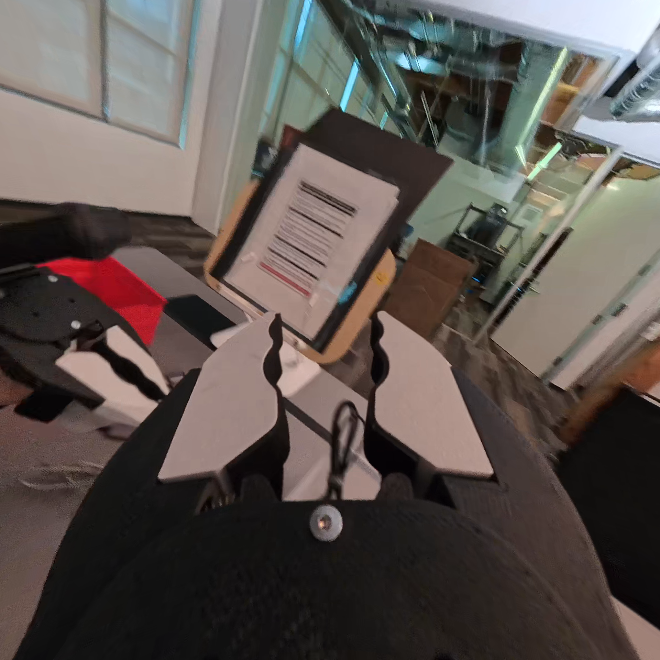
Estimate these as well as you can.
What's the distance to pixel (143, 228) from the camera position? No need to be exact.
About 9 ft.
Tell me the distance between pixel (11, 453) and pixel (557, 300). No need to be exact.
About 15 ft.
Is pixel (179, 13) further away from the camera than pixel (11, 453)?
Yes.
